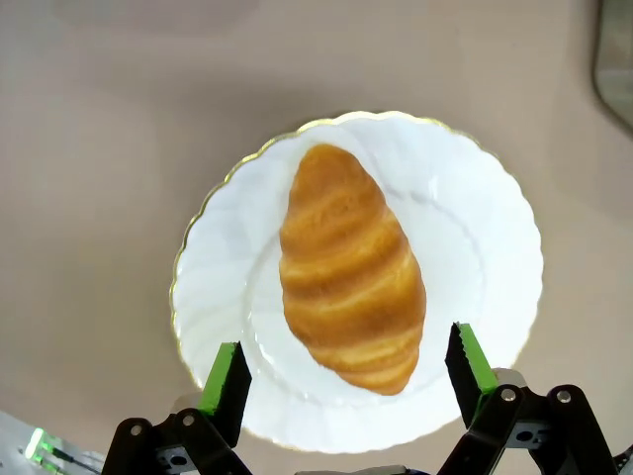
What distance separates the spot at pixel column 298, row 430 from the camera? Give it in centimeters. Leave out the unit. 22.4
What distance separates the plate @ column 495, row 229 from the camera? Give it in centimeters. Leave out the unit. 18.6
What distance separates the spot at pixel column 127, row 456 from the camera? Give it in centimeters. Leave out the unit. 7.4
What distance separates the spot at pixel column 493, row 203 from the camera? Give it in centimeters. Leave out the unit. 18.0
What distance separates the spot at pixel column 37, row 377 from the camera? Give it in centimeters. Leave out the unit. 20.9
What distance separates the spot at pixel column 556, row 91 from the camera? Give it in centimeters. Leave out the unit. 17.2
